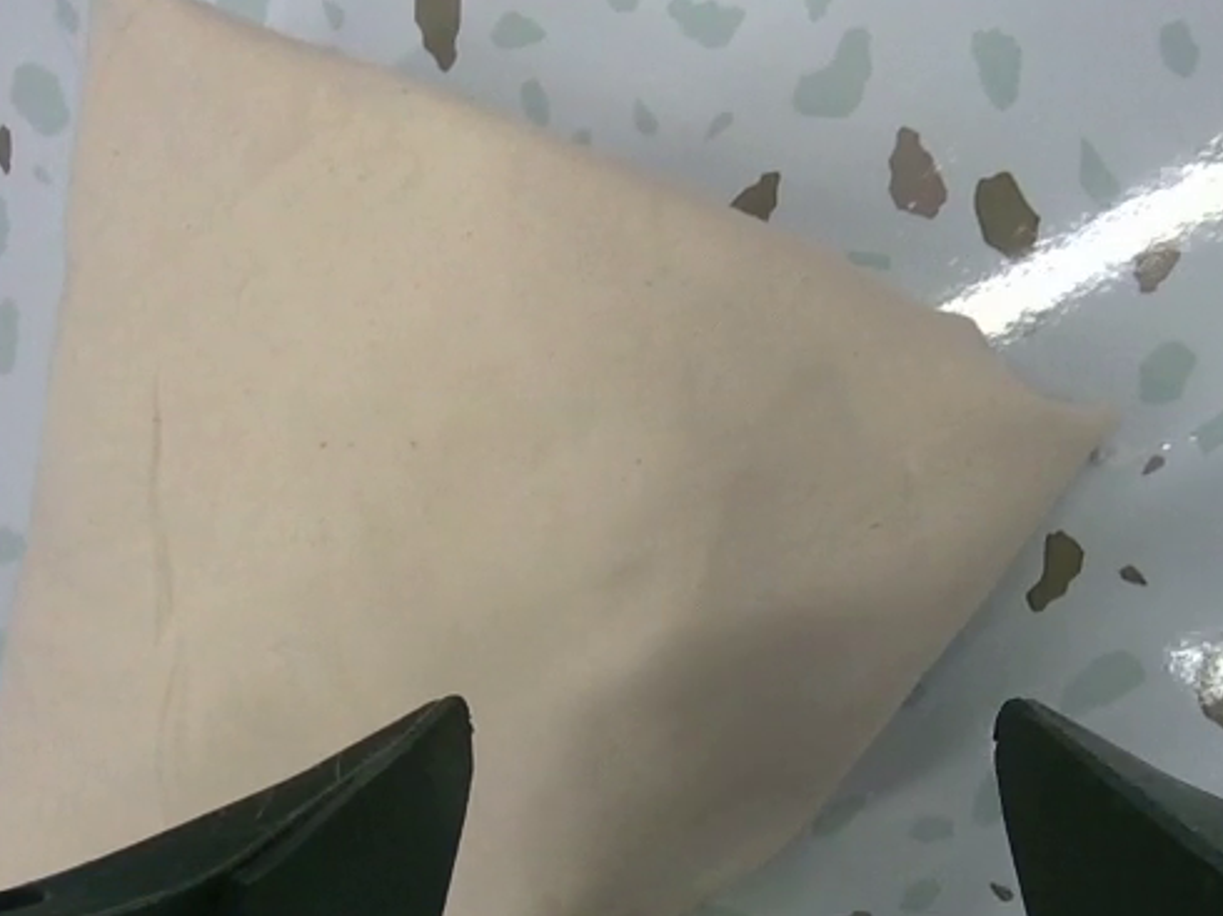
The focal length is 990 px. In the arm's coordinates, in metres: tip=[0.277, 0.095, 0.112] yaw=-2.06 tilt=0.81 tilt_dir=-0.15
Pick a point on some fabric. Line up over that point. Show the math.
Fabric: pixel (435, 410)
Spot straight below the gripper: (813, 670)
Offset right in the picture ≈ -0.071 m
Offset up in the picture ≈ 0.051 m
Picture right, in the arm's axes = (cos(yaw), sin(yaw)) = (cos(-2.06), sin(-2.06)) = (-0.470, -0.883)
Picture up, in the arm's axes = (-sin(yaw), cos(yaw)) = (0.883, -0.470)
Move = offset right × picture right + offset up × picture up = -0.071 × (-0.470, -0.883) + 0.051 × (0.883, -0.470) = (0.078, 0.039) m
New position = tip + move = (0.277, 0.095) + (0.078, 0.039) = (0.355, 0.134) m
Length of the move = √(0.078² + 0.039²) = 0.087 m
Already lined up (within 0.02 m)? 0.087 ≥ 0.02, so no
